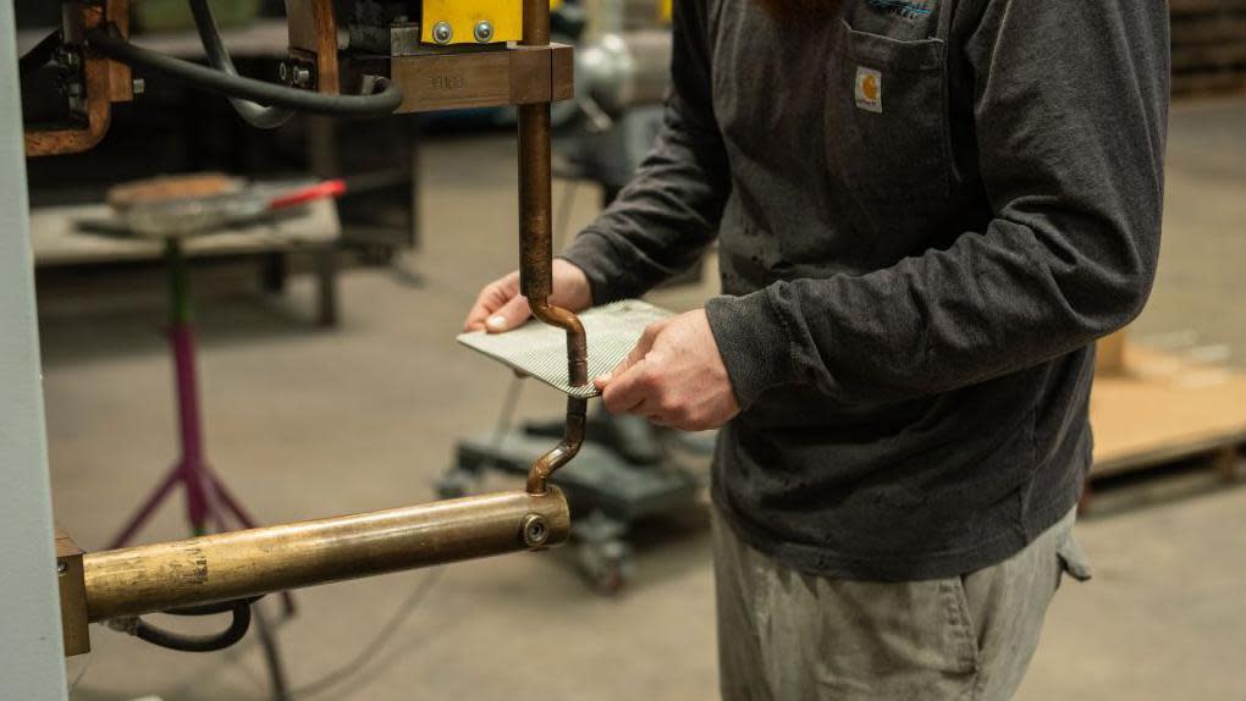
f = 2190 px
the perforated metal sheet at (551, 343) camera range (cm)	244
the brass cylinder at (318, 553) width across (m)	0.06
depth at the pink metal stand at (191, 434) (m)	4.34
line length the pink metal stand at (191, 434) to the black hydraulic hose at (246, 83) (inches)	99
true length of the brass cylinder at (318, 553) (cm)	46
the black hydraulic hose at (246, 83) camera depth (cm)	193
